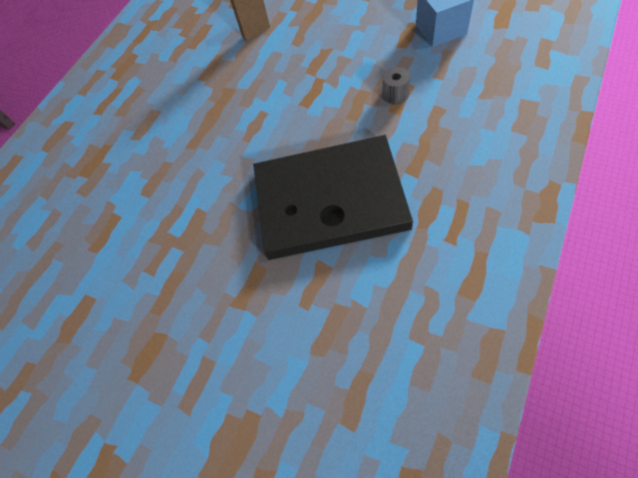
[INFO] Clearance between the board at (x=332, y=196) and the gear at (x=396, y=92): 48 millimeters
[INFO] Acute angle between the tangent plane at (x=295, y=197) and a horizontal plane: 0 deg
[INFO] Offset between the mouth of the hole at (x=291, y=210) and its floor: 6 millimeters
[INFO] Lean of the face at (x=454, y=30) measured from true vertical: 0 deg
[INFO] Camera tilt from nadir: 28 deg
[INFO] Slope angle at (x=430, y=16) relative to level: 90 deg
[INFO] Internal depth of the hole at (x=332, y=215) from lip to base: 10 millimeters
